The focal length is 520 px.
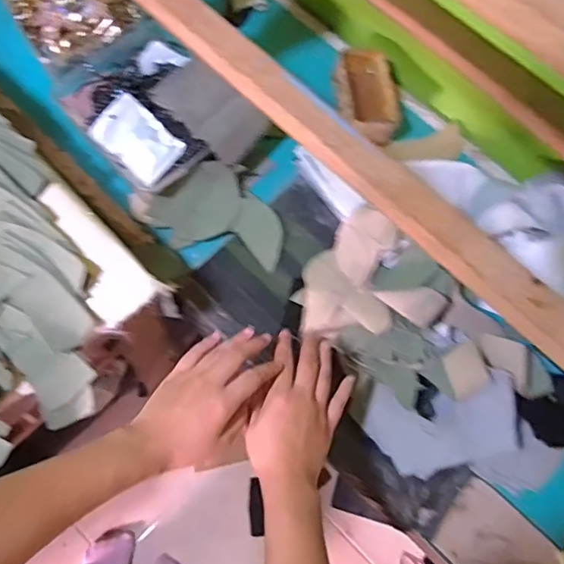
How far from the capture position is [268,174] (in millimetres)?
712

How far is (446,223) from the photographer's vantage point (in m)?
0.43

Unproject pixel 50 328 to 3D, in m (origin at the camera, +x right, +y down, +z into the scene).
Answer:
(-0.221, 0.045, 0.472)

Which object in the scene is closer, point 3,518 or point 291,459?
point 3,518

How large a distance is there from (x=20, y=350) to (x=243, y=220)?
316 mm

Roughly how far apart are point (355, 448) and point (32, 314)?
388 millimetres

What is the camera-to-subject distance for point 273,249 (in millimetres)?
662

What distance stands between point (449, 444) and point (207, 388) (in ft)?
0.99

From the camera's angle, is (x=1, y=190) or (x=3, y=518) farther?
(x=1, y=190)

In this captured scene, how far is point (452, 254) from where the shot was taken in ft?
1.40

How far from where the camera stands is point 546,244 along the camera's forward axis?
0.64m

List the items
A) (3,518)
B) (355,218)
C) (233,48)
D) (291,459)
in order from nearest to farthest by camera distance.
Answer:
(3,518) → (291,459) → (233,48) → (355,218)

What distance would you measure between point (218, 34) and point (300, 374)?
1.072ft

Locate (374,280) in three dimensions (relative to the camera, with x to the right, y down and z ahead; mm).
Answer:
(106, -1, 646)

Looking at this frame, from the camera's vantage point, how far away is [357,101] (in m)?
0.71

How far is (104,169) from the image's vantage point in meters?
0.68

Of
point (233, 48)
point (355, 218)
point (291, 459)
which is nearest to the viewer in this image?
point (291, 459)

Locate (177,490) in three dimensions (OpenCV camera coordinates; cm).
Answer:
(-24.1, 47.6, 115.6)

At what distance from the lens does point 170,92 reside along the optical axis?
24.75 inches

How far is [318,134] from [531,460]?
45.8 centimetres

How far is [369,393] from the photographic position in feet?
1.95

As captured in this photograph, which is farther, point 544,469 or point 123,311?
point 544,469

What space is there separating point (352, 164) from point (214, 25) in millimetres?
195
